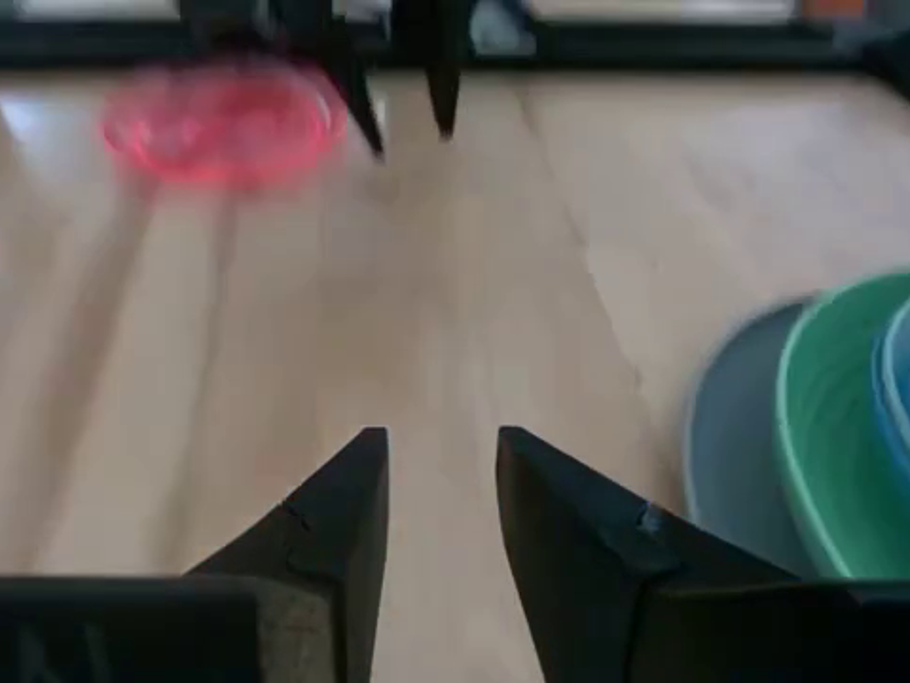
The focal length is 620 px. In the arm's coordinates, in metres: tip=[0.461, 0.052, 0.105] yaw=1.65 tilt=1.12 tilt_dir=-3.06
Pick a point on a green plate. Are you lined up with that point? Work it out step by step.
Green plate: at (859, 528)
Going straight down, the gripper lands at: (414, 652)
Error right in the image ~ 0.139 m
Error up in the image ~ 0.027 m
Image right, in the arm's axes = (cos(yaw), sin(yaw)) = (cos(1.65), sin(1.65)) = (-0.079, 0.997)
Image up, in the arm's axes = (-sin(yaw), cos(yaw)) = (-0.997, -0.079)
Move = error right * image right + error up * image up = 0.139 * (-0.079, 0.997) + 0.027 * (-0.997, -0.079) = (-0.038, 0.136) m
New position = tip + move = (0.461, 0.052) + (-0.038, 0.136) = (0.423, 0.188) m
Distance to move = sqrt((-0.038)**2 + 0.136**2) = 0.141 m
Lined up (within 0.02 m)? 0.141 >= 0.02, so no
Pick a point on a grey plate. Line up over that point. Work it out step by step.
Grey plate: at (732, 486)
Going straight down, the gripper lands at: (414, 652)
Error right in the image ~ 0.109 m
Error up in the image ~ 0.047 m
Image right, in the arm's axes = (cos(yaw), sin(yaw)) = (cos(1.65), sin(1.65)) = (-0.079, 0.997)
Image up, in the arm's axes = (-sin(yaw), cos(yaw)) = (-0.997, -0.079)
Move = error right * image right + error up * image up = 0.109 * (-0.079, 0.997) + 0.047 * (-0.997, -0.079) = (-0.055, 0.105) m
New position = tip + move = (0.461, 0.052) + (-0.055, 0.105) = (0.406, 0.157) m
Distance to move = sqrt((-0.055)**2 + 0.105**2) = 0.119 m
Already lined up (within 0.02 m)? 0.119 >= 0.02, so no
